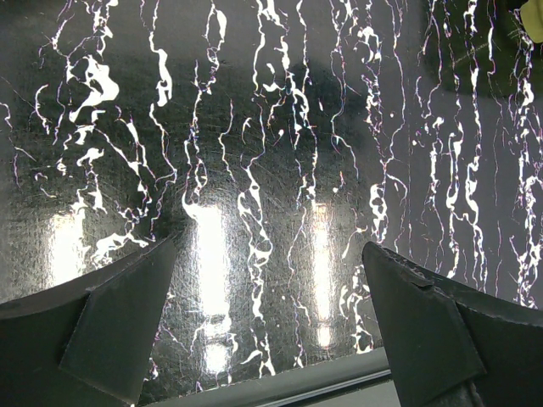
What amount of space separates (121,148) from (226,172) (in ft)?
0.319

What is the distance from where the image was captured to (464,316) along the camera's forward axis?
7.3 centimetres

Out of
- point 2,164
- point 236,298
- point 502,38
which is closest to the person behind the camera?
point 2,164

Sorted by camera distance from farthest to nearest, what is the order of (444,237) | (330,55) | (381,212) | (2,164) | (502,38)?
1. (502,38)
2. (444,237)
3. (381,212)
4. (330,55)
5. (2,164)

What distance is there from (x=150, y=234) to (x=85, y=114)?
11.7 centimetres

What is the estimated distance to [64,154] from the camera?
273mm

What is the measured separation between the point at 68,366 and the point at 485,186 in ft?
1.789

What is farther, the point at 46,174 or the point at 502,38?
the point at 502,38

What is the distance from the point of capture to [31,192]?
0.265m

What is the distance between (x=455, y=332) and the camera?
0.076 metres

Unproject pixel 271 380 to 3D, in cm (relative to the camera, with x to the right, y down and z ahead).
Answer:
(-0.1, 18.5, 34.9)

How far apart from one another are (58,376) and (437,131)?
1.565 feet

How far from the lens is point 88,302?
80 mm

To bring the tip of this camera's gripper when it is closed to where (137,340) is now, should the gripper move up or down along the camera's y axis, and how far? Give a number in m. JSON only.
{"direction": "down", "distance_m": 0.025}

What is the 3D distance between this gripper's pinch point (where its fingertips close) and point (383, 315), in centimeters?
5.5

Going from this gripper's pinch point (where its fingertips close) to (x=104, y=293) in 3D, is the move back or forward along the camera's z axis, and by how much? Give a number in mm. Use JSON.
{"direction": "back", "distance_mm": 62}

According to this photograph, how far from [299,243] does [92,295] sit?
28.9cm

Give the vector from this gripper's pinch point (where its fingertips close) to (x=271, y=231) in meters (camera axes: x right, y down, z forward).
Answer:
(0.000, 0.006, 0.198)

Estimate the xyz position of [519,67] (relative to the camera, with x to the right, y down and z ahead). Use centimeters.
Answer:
(38.4, -21.7, 51.0)

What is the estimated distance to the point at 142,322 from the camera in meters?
0.114

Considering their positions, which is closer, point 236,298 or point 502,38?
point 236,298

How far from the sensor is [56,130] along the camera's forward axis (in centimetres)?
27.1

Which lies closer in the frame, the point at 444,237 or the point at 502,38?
the point at 444,237

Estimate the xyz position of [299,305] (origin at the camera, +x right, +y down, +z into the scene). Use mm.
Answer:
(30, 108, 361)

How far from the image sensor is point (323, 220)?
1.220ft

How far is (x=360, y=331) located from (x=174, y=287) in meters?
0.226

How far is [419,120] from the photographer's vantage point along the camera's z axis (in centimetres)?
42.8
